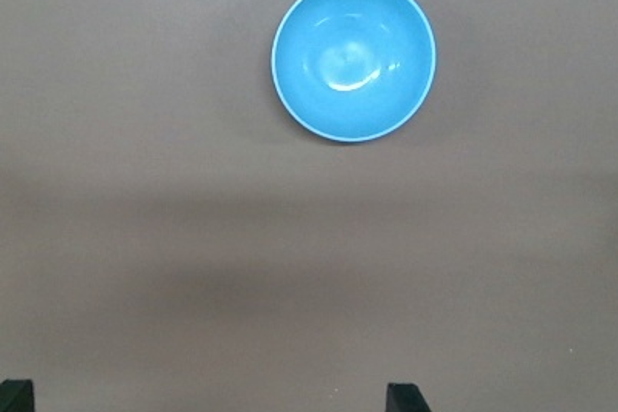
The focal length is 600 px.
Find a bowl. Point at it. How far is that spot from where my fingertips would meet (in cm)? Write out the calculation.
Where the fingertips would meet: at (213, 396), depth ≈ 16.4 cm
Bowl: at (354, 60), depth ≈ 52.6 cm
Ahead = object depth - fingertip depth = 52.6 - 16.4 = 36.2 cm
Right of the fingertips ≈ 10.2 cm
Down from the fingertips ≈ -16.0 cm
Straight-line distance = √(ahead² + right² + down²) = √(36.2² + 10.2² + (-16.0)²) = 40.9 cm
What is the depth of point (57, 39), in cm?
53.7
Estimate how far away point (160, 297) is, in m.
0.580
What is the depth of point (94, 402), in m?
0.602
